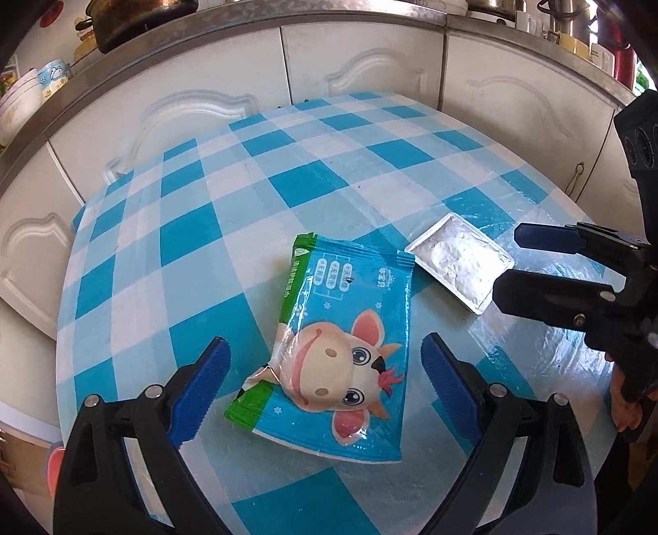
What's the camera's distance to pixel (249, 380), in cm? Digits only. 10.4
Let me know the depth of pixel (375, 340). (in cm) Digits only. 11.4
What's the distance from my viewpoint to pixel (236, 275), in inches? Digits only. 6.2
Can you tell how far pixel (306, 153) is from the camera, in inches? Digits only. 9.8
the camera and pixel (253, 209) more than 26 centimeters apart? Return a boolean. False
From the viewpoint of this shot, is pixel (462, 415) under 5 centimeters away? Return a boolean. False
